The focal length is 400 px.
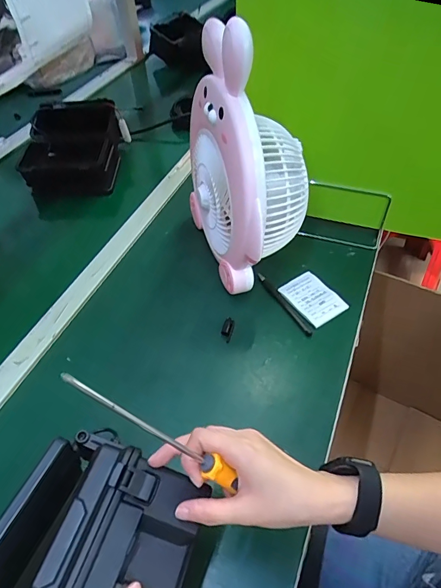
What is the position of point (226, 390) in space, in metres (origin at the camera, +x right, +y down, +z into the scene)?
(0.008, 0.129, 0.539)

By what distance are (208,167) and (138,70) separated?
3.337ft

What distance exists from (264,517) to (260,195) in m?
0.348

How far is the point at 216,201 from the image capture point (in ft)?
1.846

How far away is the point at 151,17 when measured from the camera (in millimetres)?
1640

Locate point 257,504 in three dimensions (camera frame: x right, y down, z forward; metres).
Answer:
(0.030, 0.171, 0.328)

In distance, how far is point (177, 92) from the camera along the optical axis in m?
1.314

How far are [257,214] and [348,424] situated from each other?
88.5 cm

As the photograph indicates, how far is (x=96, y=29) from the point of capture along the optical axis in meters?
1.307

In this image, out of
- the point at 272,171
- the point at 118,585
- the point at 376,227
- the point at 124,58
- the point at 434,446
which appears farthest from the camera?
the point at 124,58

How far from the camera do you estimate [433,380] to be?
1.080 meters

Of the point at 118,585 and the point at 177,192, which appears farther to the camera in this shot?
the point at 177,192

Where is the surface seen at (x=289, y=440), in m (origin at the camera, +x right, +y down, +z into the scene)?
(0.085, 0.181, 0.497)

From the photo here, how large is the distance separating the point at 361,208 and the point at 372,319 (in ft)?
1.432

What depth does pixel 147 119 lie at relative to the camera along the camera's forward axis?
141.8 centimetres

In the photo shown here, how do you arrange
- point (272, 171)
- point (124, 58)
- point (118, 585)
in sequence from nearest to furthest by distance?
point (118, 585) → point (272, 171) → point (124, 58)

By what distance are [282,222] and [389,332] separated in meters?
0.625

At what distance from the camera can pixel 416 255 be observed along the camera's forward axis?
149.3 cm

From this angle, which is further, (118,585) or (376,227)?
(376,227)

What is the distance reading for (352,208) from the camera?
0.673 metres

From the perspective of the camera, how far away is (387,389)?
3.875 ft

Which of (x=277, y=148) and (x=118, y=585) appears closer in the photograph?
(x=118, y=585)

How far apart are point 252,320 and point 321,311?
10.2cm
